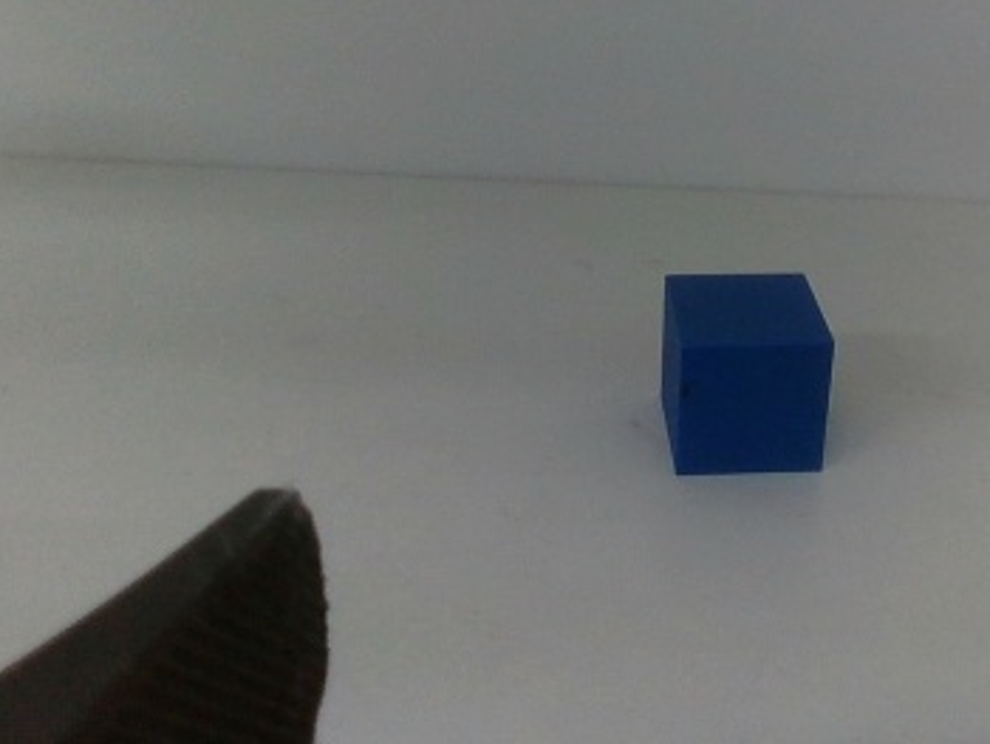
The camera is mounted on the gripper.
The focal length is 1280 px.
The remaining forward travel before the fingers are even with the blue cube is 11 inches.
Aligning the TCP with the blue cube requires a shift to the right.
